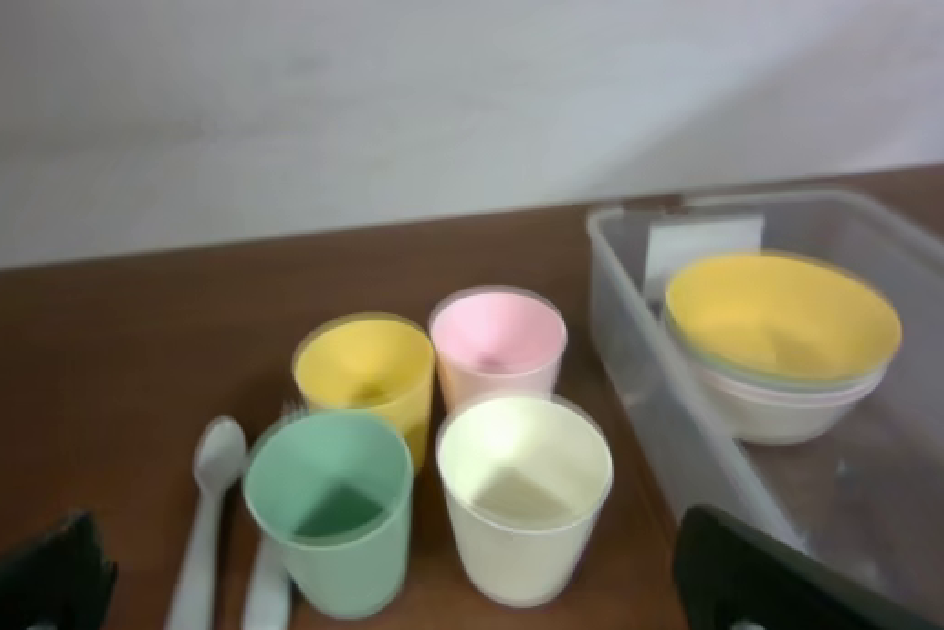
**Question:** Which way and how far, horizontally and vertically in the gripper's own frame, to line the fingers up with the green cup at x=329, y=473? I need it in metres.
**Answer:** Move the gripper 0.036 metres left and 0.136 metres down.

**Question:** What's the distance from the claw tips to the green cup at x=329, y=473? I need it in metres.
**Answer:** That's about 0.228 metres.

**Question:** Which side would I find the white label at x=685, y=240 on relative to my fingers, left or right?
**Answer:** I'd say right.

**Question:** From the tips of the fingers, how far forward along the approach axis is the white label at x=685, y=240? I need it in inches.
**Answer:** The white label at x=685, y=240: 12.9 inches.

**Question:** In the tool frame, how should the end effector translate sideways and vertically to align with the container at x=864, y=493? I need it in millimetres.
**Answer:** To center the container at x=864, y=493 on the tool axis, the gripper moves 258 millimetres right and 151 millimetres down.

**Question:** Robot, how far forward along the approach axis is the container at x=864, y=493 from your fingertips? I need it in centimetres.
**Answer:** 18.1 centimetres more.

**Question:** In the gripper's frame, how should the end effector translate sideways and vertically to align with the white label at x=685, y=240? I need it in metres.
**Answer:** You'd move 0.200 metres right and 0.053 metres down.

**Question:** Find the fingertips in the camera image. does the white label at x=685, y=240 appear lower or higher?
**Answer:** In the camera image, the white label at x=685, y=240 appears higher than the fingertips.

